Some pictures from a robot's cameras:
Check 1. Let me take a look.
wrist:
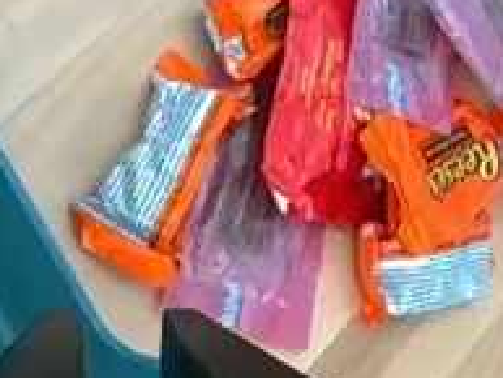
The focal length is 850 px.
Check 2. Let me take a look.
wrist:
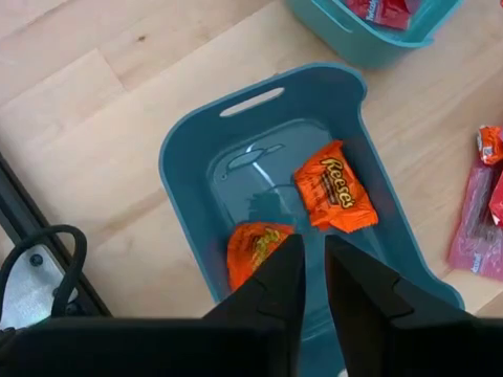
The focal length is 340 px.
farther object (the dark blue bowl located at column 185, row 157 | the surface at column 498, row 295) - the surface at column 498, row 295
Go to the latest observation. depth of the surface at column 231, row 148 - 28.5 cm
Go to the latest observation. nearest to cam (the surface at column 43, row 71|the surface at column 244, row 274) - the surface at column 244, row 274
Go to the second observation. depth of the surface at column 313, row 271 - 28.6 cm
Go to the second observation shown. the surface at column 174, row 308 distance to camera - 28.9 cm
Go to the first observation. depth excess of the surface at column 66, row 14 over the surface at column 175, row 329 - 19.2 cm
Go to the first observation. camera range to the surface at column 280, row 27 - 31.0 cm
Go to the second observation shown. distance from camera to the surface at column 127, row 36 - 30.0 cm
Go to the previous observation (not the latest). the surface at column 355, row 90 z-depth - 32.0 cm
